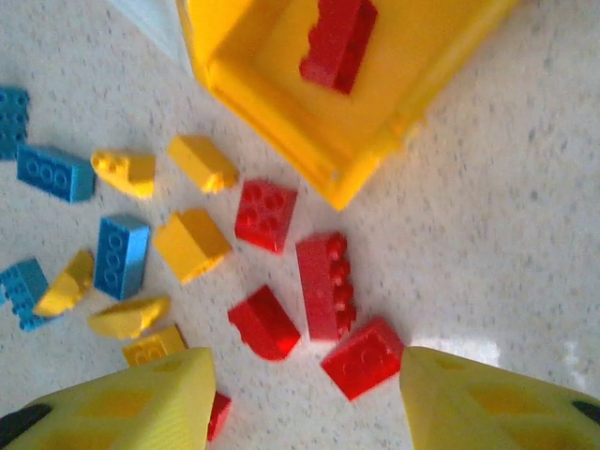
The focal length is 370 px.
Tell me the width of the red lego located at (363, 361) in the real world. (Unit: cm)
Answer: Roughly 3.3 cm
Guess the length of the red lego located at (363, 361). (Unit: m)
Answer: Roughly 0.050 m
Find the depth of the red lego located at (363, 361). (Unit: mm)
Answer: Roughly 229 mm
